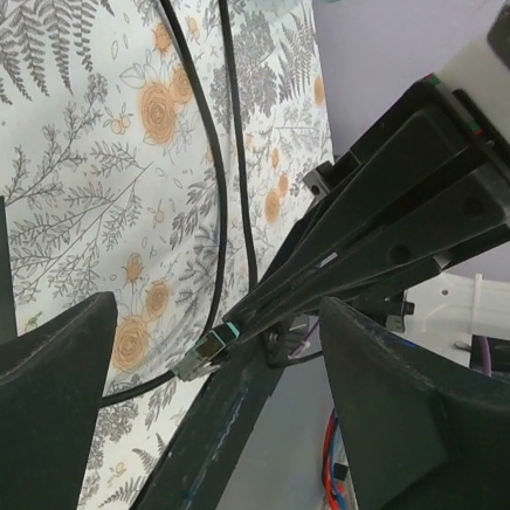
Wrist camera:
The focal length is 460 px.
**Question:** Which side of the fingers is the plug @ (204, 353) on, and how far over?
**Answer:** That's 0.5 centimeters left.

